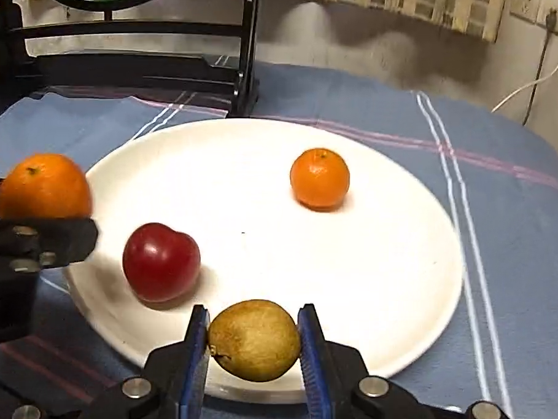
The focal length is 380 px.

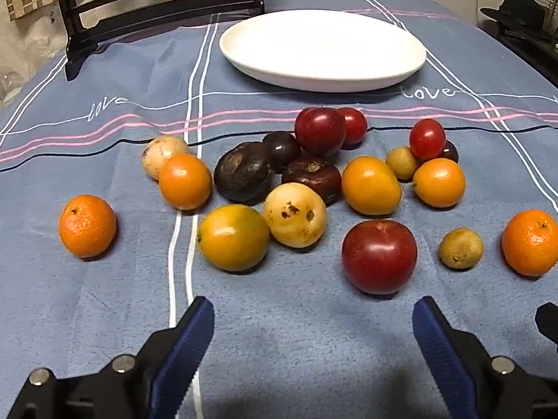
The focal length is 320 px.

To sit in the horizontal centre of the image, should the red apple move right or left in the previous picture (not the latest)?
Right.

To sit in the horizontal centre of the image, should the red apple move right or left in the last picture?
Left.

